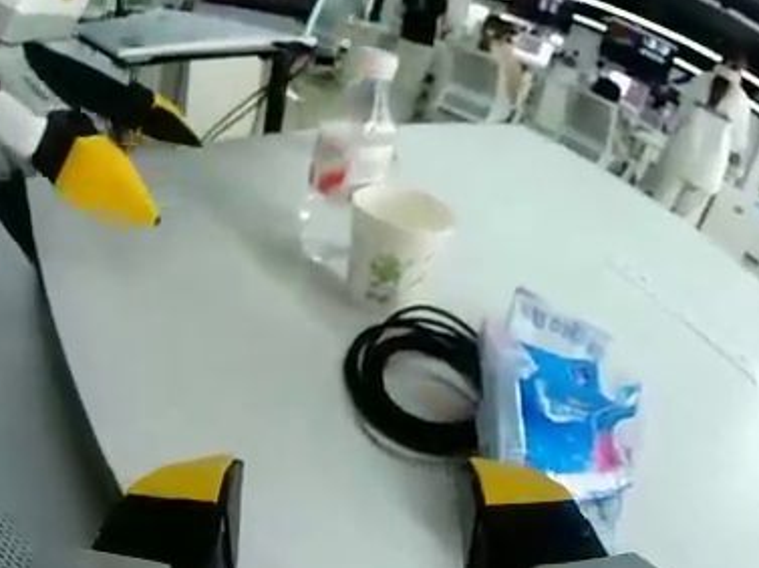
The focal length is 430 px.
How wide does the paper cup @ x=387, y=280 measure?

6.1 cm

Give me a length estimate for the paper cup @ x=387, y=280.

8.9 cm

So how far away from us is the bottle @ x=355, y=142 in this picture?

29.4 cm

